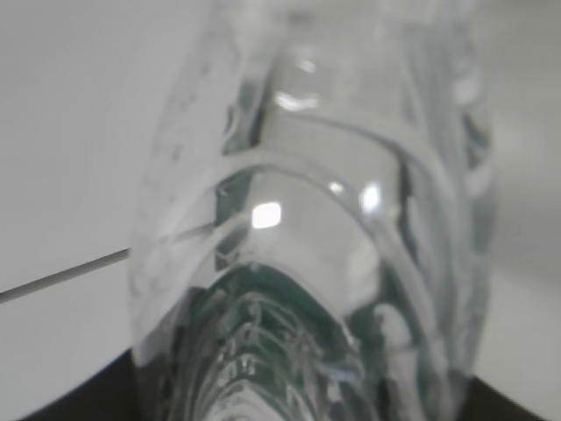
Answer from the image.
> Check whether the distance from the camera to pixel (519, 314) is below 7 inches.
no
> Check whether the distance from the camera to pixel (531, 355) is below 20 inches.
yes
> Check whether the distance from the camera to pixel (177, 100) is below 30 inches.
yes
> Check whether the distance from the camera to pixel (147, 148) is below 7 inches.
no
